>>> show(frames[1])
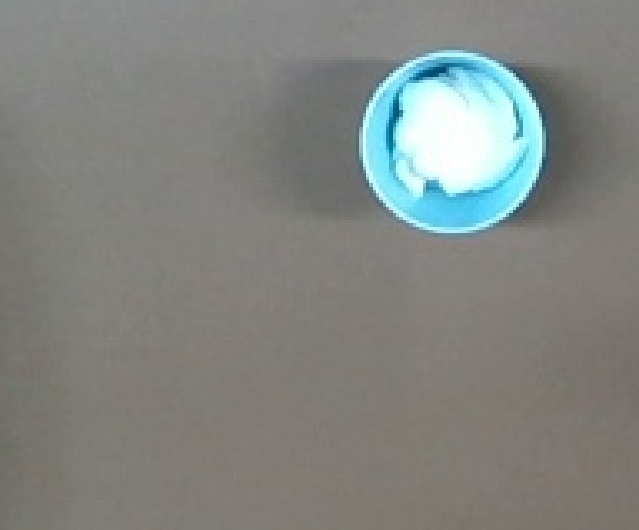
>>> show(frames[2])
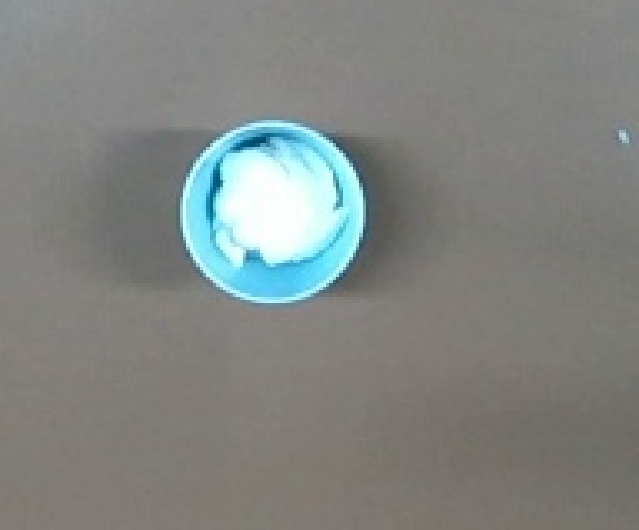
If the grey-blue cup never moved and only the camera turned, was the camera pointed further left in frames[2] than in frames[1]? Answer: no
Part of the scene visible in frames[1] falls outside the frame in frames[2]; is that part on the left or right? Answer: left
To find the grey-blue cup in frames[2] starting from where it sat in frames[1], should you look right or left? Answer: left
